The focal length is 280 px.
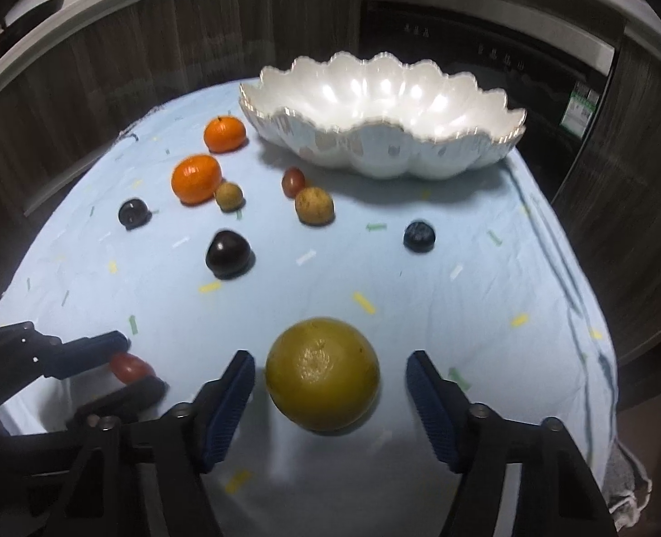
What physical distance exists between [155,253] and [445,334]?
0.204m

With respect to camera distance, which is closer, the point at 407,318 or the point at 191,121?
the point at 407,318

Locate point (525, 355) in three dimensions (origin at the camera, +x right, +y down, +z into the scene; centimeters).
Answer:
(11.2, 4.9, 12.5)

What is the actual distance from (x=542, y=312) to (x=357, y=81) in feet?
1.157

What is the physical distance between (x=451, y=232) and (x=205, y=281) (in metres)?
0.171

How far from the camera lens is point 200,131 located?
11.94 inches

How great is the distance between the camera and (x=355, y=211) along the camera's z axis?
20.0 cm

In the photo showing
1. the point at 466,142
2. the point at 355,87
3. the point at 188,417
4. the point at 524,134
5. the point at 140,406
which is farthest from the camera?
the point at 524,134

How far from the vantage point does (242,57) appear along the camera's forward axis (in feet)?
1.623

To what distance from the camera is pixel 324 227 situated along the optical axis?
0.629 feet

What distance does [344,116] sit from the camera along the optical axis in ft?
0.990

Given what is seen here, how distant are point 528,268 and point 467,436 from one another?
153mm

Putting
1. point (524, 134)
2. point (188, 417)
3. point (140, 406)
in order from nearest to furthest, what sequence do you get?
point (188, 417)
point (140, 406)
point (524, 134)

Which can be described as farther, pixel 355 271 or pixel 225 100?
pixel 225 100

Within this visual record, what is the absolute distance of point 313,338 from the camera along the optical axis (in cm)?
9.9

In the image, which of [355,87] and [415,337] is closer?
[415,337]

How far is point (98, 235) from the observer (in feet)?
0.639

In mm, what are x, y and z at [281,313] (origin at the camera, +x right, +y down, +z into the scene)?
(-27, 25, 150)

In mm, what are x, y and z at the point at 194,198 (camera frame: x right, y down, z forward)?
(-111, -58, 203)

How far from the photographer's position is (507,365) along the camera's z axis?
0.123 metres

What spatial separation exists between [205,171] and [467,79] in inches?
12.80

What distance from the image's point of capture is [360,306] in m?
0.152

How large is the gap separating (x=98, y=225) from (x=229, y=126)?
16.8 centimetres
